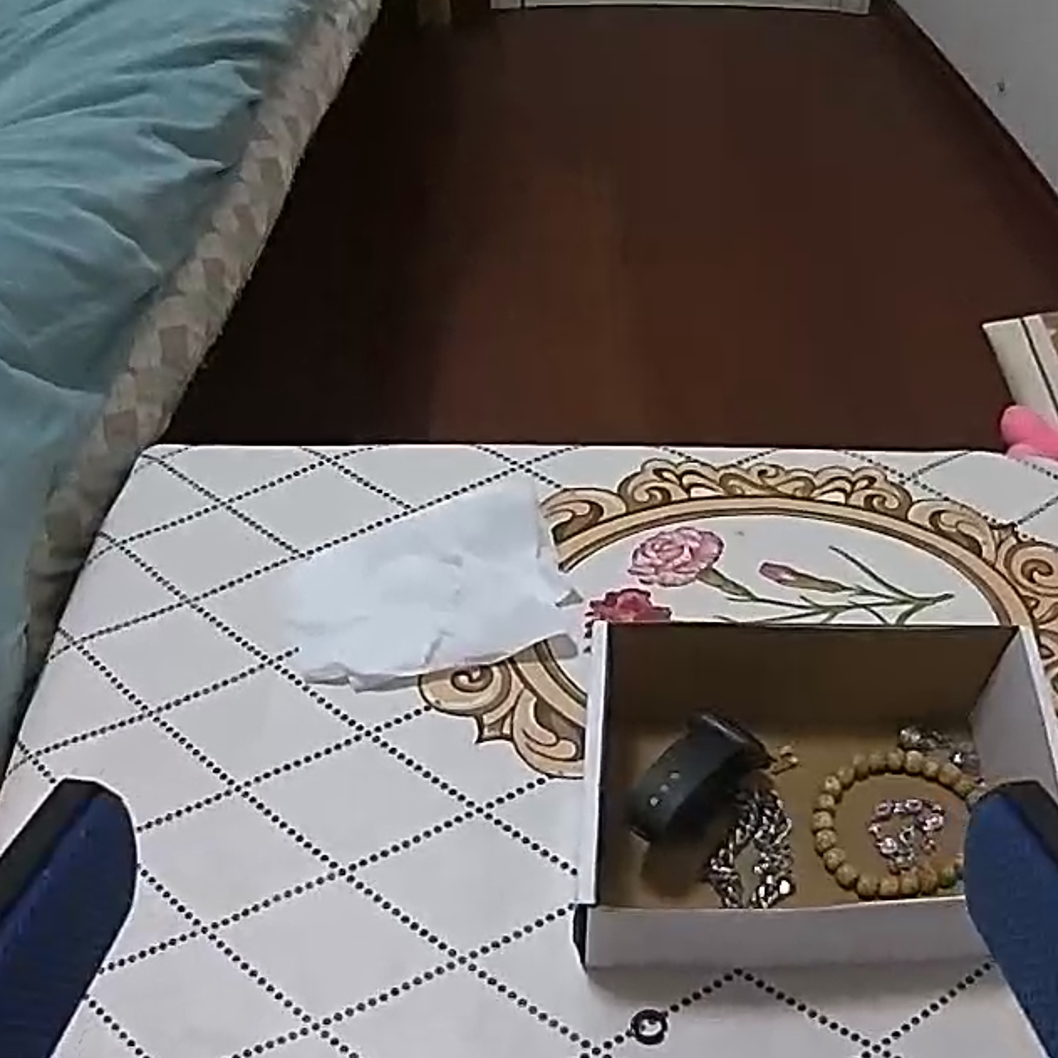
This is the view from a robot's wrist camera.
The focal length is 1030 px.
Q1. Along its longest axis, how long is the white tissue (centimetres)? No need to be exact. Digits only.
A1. 13

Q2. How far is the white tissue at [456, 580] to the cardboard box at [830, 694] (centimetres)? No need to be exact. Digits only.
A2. 18

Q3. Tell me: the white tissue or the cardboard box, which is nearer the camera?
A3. cardboard box

